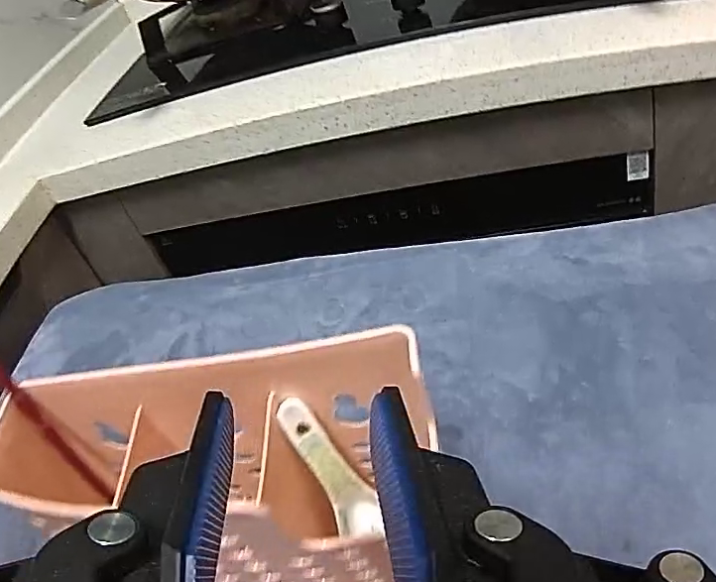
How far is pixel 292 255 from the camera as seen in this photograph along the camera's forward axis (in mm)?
716

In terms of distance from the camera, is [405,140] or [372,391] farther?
[405,140]

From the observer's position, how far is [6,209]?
0.614 m

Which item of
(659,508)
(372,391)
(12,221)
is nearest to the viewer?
(372,391)

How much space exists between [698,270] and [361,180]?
358 millimetres

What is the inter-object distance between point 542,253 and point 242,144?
32.4 centimetres

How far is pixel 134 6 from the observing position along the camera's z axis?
3.459 feet

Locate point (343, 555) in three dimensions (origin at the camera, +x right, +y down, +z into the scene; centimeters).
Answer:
(-0.4, 10.0, 21.7)

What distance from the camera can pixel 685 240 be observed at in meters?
0.383

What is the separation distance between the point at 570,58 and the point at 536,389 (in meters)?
0.312

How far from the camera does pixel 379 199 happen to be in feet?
2.123

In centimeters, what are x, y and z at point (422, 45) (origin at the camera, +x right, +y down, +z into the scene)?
(7.0, -24.9, 59.0)

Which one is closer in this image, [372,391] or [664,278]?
[372,391]

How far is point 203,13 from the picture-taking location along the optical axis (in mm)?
781

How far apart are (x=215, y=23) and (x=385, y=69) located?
1.130 feet

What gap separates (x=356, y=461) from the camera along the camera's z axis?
0.848 ft

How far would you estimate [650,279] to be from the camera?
0.372 m

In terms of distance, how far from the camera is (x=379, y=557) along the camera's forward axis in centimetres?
22.3

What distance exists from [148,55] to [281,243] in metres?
0.340

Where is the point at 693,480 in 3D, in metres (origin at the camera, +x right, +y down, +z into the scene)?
(0.177, 0.099, 0.276)

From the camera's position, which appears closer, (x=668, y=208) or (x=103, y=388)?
(x=103, y=388)

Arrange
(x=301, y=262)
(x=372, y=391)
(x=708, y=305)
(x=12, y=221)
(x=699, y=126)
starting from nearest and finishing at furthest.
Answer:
(x=372, y=391) → (x=708, y=305) → (x=301, y=262) → (x=699, y=126) → (x=12, y=221)

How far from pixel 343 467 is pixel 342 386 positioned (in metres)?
0.039
